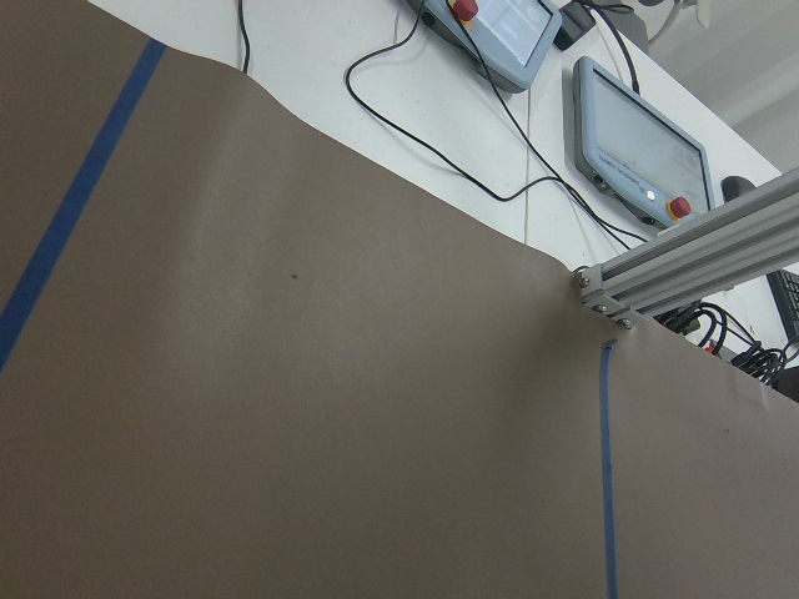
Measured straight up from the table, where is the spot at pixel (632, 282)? 5.2 cm.
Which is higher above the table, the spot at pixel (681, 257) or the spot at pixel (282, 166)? The spot at pixel (681, 257).
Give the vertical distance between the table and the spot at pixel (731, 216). 13.8 cm.
